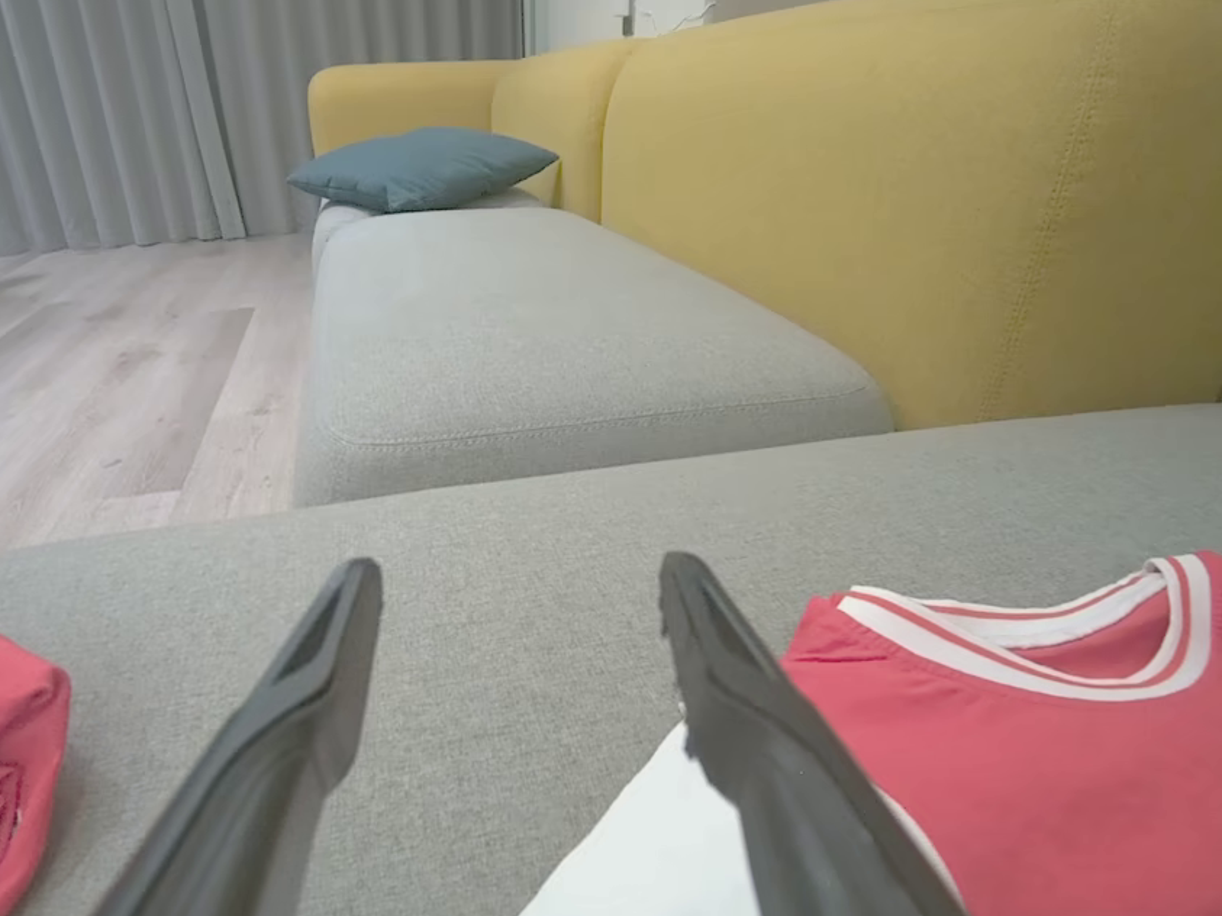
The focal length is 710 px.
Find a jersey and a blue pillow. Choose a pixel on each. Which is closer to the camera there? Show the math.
Jersey: pixel (1170, 806), depth ≈ 17.5 cm
Blue pillow: pixel (429, 168), depth ≈ 154.2 cm
Compare the depths: 17.5 < 154.2
Answer: jersey
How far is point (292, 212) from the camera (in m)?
3.39
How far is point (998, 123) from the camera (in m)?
0.57
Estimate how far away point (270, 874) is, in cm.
6.5
